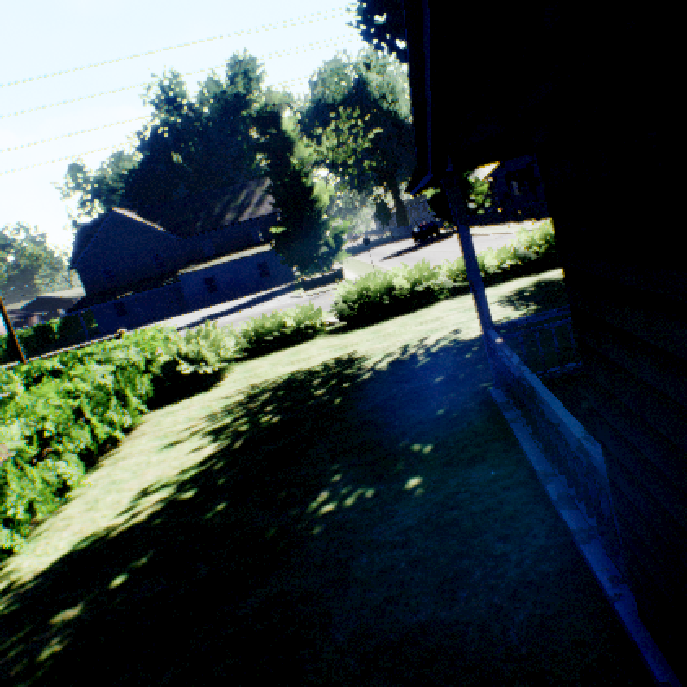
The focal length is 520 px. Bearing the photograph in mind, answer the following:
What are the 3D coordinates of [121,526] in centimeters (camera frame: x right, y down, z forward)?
(-322, 264, 810)

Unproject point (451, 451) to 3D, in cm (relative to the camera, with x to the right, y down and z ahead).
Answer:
(149, 145, 713)

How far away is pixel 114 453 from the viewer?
11.8 meters

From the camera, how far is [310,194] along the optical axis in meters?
42.9

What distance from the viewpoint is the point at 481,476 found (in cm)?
631

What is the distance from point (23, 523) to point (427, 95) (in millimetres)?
8316

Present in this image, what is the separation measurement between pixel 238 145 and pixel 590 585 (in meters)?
67.5

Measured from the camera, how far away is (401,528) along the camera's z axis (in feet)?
19.1

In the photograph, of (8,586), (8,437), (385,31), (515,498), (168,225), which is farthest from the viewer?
(168,225)

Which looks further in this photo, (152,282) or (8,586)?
(152,282)

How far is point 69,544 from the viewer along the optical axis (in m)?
8.06

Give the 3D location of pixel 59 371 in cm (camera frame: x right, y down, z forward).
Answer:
(-949, 89, 1838)

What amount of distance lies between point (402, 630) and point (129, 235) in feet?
178

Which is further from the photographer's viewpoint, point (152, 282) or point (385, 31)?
point (152, 282)

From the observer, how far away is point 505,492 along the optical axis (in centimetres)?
583

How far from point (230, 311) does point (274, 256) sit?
530 inches

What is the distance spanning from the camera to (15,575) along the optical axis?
764 cm

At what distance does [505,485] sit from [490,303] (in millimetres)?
10105

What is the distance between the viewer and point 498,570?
186 inches

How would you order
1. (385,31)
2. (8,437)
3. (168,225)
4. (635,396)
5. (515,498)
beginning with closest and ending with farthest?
(635,396) → (515,498) → (8,437) → (385,31) → (168,225)

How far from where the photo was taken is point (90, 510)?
9088mm

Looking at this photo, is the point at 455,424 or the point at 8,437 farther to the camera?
the point at 8,437

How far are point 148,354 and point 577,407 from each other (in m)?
12.3
